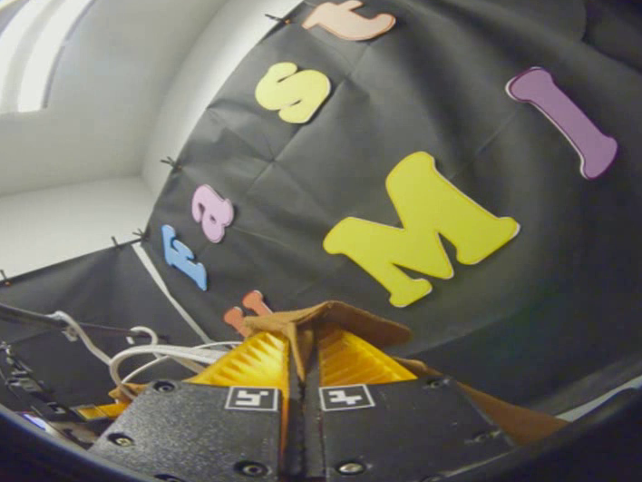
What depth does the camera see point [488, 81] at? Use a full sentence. In this image, the depth of point [488, 81] is roughly 32 centimeters.
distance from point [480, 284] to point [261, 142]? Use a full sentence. A straight line from point [480, 284] to point [261, 142] would be 63 centimeters long.
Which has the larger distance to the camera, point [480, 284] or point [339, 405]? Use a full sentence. As for point [480, 284] and point [339, 405], the farther away is point [480, 284].
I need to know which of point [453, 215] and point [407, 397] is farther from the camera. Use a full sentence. Between point [453, 215] and point [407, 397], the greater distance from the camera belongs to point [453, 215].
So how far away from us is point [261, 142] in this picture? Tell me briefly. The image puts point [261, 142] at a depth of 64 centimeters.
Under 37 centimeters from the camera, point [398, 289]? no
